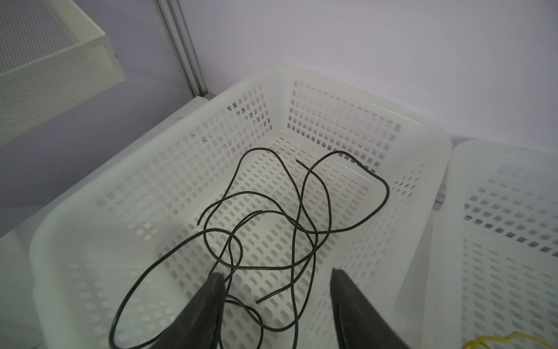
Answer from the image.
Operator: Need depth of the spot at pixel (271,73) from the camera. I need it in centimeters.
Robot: About 30.2 centimeters from the camera.
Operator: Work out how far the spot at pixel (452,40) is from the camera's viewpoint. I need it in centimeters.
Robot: That's 18.3 centimeters.
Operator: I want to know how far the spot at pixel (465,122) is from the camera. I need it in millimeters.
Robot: The depth is 218 millimeters.
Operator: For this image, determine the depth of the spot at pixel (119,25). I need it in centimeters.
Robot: That's 32.7 centimeters.
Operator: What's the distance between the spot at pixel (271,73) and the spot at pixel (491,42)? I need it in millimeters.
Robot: The distance is about 238 millimeters.
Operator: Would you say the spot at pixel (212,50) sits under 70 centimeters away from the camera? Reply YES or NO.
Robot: YES
